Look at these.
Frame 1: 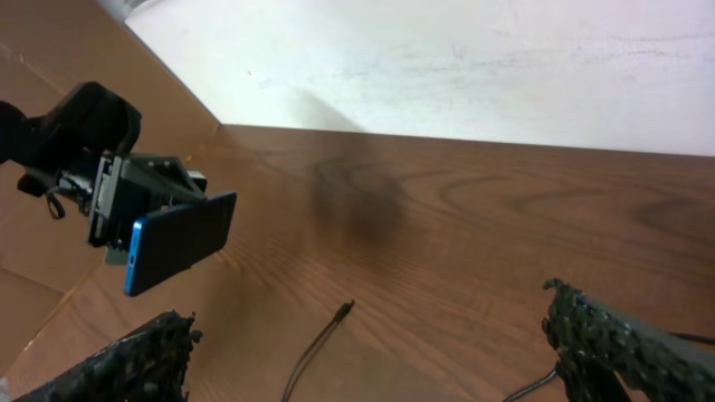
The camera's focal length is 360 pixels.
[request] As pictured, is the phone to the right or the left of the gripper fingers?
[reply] left
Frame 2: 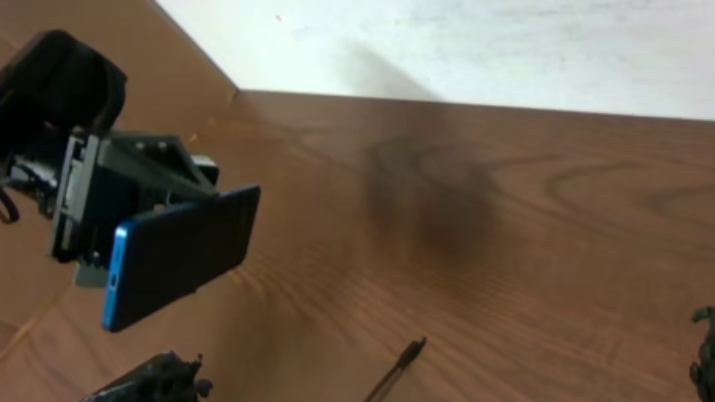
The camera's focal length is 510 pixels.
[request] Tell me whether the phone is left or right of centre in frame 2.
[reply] left
